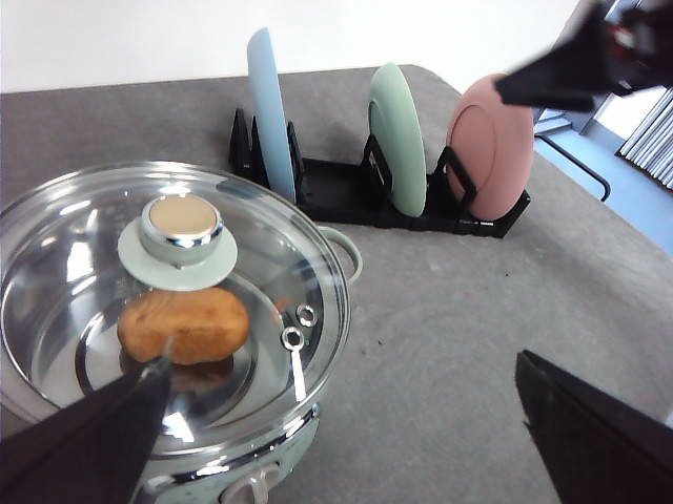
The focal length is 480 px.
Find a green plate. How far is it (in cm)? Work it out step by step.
Position in the image: (393, 120)
Edges: (380, 68), (416, 215)
Size in pixels = sqrt((416 - 380)^2 + (215 - 68)^2) = 151 px
Actual size: about 18.6 cm
Depth = focal length * actual size / size in pixels = 480 * 18.6 / 151 = 59.1 cm
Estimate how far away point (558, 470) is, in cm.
9.1
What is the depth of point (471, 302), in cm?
60.6
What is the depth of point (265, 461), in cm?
28.0
